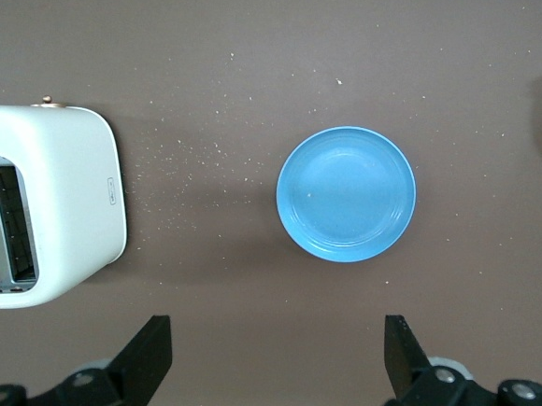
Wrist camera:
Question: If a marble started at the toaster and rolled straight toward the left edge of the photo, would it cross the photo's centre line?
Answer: no

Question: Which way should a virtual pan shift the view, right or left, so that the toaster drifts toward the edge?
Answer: right

